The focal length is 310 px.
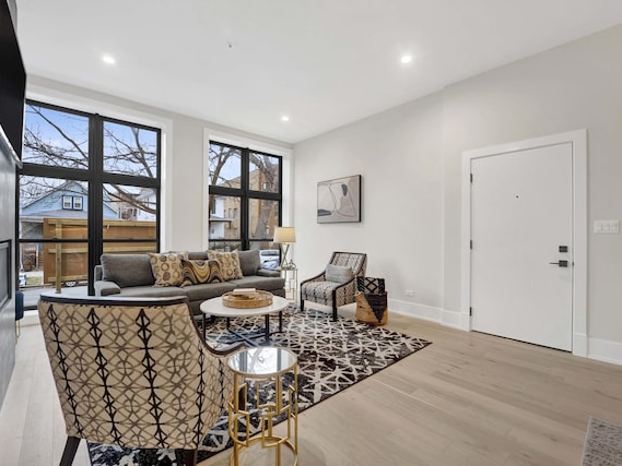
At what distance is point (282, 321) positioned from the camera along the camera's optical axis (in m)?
3.71

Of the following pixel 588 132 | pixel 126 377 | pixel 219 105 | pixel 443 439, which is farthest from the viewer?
pixel 219 105

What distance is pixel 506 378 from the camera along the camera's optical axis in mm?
2454

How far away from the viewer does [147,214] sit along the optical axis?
4663mm

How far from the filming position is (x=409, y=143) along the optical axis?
14.3ft

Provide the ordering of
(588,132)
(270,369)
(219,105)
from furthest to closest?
(219,105), (588,132), (270,369)

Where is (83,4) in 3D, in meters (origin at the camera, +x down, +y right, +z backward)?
(-1.88, -1.87, -2.56)

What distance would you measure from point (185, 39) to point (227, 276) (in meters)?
2.75

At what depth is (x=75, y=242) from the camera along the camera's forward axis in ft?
13.4

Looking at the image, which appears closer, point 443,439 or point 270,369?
point 270,369

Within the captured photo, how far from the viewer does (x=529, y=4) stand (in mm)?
2491

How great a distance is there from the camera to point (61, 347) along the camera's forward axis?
48.7 inches

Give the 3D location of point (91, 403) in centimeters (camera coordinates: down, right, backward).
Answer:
(71, -91, -129)

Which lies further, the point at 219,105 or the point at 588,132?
the point at 219,105

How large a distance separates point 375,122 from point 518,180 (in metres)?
2.26

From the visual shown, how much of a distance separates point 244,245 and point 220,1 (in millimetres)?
3905

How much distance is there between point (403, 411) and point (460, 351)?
1.31 meters

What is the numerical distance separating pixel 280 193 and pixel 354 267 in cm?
258

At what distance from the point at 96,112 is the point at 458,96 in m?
4.73

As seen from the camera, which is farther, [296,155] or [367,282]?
[296,155]

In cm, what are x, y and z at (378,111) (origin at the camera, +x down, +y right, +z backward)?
(-186, 104, -472)

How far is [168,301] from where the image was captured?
3.83 ft

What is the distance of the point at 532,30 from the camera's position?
2.79 m
